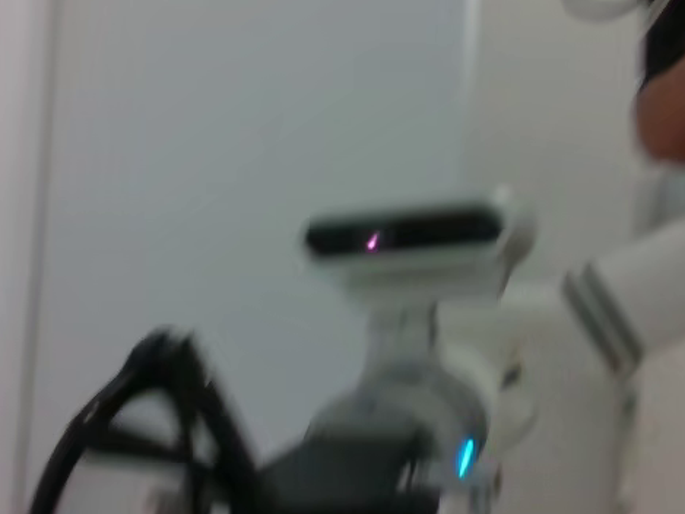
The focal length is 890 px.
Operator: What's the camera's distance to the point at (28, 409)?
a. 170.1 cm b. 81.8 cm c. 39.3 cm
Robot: b
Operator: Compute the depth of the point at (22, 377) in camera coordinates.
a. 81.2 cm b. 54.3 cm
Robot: a
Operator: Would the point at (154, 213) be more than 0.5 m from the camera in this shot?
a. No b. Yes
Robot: b
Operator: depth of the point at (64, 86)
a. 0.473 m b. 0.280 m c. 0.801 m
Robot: c
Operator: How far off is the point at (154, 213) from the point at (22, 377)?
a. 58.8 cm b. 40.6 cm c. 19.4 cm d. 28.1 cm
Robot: c
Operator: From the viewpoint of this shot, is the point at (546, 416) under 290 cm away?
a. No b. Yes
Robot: b
